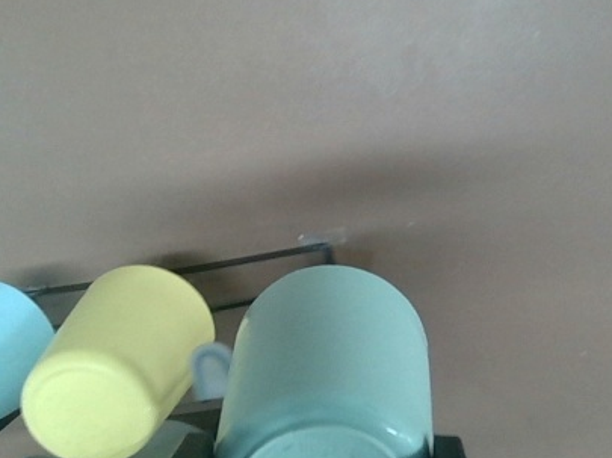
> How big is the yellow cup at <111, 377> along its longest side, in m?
0.10 m.
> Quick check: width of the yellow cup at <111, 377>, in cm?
6 cm.
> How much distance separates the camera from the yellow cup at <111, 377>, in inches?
10 in.
